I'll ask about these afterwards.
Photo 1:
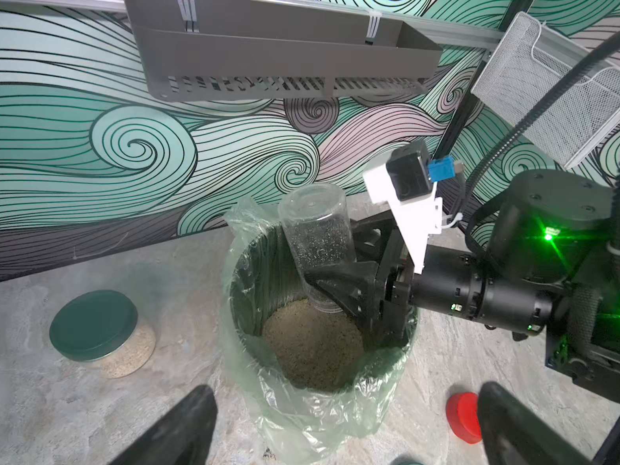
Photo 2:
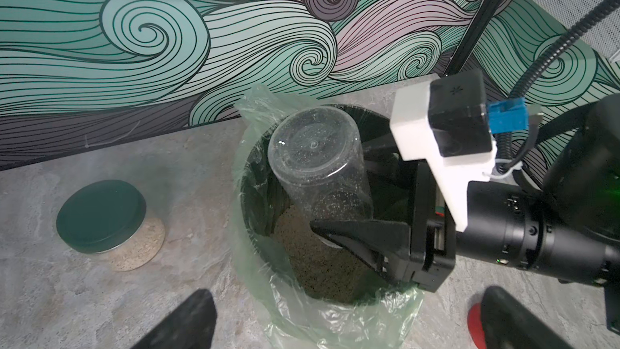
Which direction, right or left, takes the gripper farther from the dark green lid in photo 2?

right

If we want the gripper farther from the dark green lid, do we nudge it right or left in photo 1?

right

